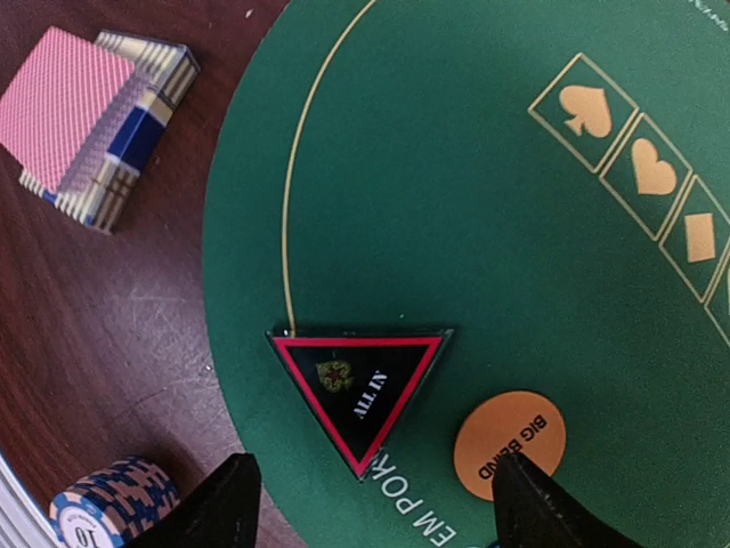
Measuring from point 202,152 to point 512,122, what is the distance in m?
0.138

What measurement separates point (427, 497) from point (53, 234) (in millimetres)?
219

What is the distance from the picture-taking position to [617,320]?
14.7 cm

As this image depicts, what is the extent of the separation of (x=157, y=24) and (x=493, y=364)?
244 mm

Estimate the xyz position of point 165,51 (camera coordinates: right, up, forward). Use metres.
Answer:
(-0.094, 0.100, 0.140)

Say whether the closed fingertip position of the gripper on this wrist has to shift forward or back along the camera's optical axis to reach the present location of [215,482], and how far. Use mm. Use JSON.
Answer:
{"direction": "back", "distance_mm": 19}

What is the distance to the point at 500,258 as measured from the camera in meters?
0.149

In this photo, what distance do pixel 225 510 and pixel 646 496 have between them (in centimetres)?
19.4

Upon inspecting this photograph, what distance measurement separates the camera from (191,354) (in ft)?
0.485

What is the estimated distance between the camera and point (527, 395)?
0.469ft

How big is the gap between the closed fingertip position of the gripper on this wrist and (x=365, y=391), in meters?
0.045

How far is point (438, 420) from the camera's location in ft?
0.470

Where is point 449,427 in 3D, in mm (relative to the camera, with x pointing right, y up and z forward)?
(31, -62, 143)

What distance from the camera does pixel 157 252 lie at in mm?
152

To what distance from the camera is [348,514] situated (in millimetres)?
139

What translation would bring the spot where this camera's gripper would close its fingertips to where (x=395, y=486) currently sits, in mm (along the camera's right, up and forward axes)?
(8, -33, 49)

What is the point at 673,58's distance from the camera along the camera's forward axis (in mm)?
160

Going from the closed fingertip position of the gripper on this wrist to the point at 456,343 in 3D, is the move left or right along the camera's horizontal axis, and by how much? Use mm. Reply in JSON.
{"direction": "right", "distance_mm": 32}

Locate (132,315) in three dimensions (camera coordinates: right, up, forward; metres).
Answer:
(-0.106, -0.020, 0.149)

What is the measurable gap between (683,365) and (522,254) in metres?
0.108

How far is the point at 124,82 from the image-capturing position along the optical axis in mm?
123

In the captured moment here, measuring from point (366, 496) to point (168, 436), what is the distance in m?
0.090
